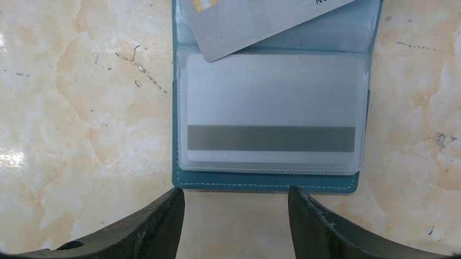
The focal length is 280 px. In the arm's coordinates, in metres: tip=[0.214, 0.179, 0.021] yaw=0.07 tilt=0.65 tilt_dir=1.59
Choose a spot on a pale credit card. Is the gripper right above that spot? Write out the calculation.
Pale credit card: pixel (232, 23)
Going straight down, the gripper lands at: (235, 190)
Gap right in the picture: about -0.002 m
Gap up in the picture: about 0.084 m
Picture right, in the arm's axes = (cos(yaw), sin(yaw)) = (cos(0.07), sin(0.07)) = (0.998, 0.070)
Picture up, in the arm's axes = (-sin(yaw), cos(yaw)) = (-0.070, 0.998)
Move = gap right * picture right + gap up * picture up = -0.002 * (0.998, 0.070) + 0.084 * (-0.070, 0.998) = (-0.008, 0.084) m
Target = tip + move = (0.214, 0.179) + (-0.008, 0.084) = (0.206, 0.263) m
Length of the move = sqrt((-0.008)^2 + 0.084^2) = 0.084 m
Lined up (within 0.02 m)? 0.084 >= 0.02, so no
